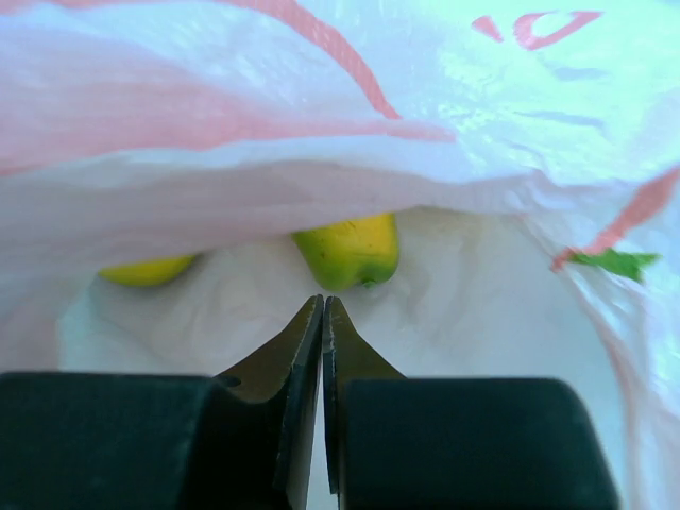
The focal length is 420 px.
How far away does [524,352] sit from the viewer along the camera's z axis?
0.188 metres
